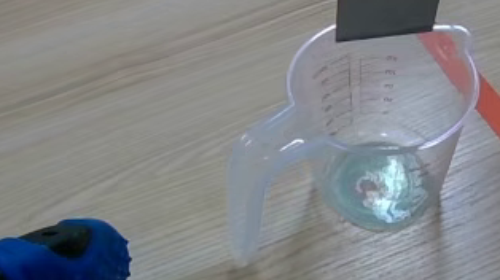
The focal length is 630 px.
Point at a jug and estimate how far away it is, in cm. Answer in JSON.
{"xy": [376, 110], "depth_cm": 37.6}
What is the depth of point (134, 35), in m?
0.464
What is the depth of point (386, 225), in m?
0.356
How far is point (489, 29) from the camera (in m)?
0.448
